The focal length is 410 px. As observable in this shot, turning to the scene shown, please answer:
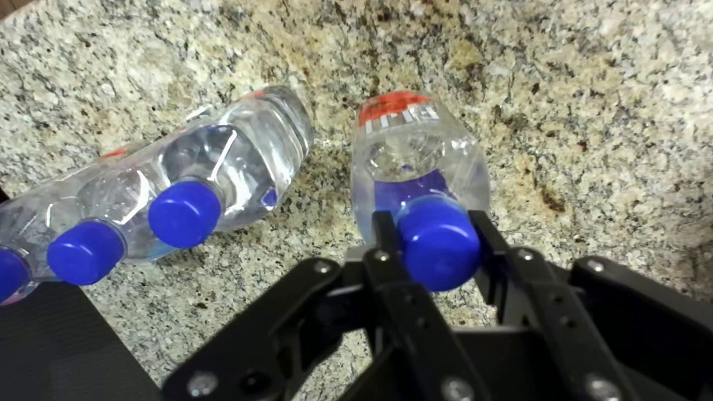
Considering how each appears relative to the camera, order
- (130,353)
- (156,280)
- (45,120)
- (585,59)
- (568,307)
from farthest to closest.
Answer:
(130,353) > (156,280) > (45,120) > (585,59) > (568,307)

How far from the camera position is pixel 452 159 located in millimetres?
181

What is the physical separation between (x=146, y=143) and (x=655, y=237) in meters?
0.472

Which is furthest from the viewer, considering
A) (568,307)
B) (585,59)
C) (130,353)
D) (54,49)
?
(130,353)

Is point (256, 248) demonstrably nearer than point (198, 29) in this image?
No

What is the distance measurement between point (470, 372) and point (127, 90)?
0.383 meters

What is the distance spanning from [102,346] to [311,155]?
38.4 centimetres

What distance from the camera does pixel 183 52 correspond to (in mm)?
338

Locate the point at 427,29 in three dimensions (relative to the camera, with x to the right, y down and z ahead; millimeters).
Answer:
(52, -132, 312)

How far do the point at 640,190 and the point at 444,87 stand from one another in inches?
7.58

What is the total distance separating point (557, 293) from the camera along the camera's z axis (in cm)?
10.0

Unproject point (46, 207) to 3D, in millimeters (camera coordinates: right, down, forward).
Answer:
(-197, 4, 257)

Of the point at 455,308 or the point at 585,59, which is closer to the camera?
the point at 585,59

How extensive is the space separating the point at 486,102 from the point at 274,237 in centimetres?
23.5

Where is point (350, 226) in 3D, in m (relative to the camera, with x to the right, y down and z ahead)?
(-0.009, 0.025, 0.395)

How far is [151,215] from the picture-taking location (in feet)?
0.642

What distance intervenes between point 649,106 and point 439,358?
0.341 metres

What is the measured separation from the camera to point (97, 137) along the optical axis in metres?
0.380

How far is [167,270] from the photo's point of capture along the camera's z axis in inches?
17.34

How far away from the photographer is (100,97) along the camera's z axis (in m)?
0.363

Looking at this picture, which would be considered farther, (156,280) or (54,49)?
(156,280)

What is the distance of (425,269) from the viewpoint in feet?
0.474

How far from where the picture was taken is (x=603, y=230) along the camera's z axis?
370mm
